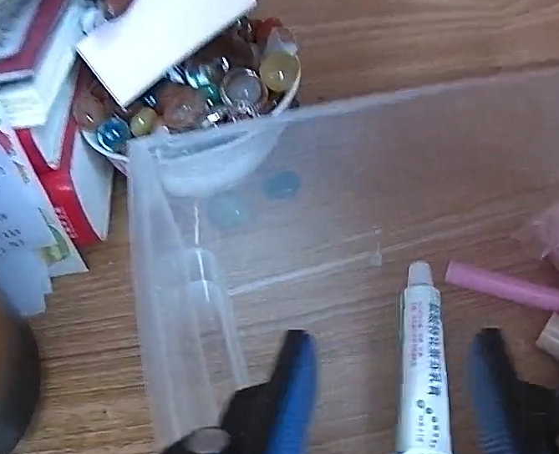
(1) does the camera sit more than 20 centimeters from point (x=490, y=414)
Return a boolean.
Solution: false
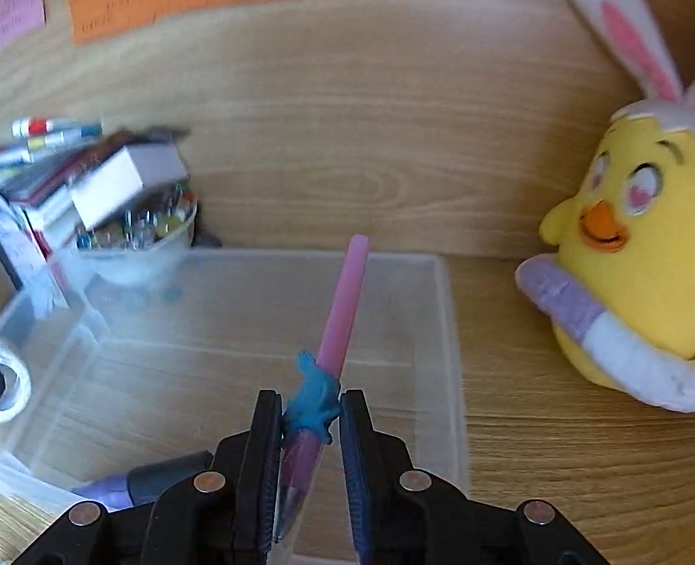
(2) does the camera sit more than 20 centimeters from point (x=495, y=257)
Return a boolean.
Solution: true
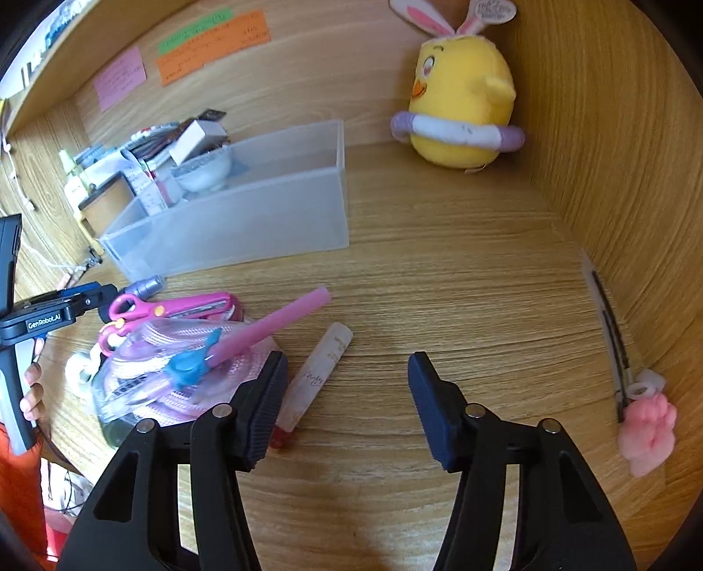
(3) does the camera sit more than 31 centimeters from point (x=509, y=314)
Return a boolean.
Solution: false
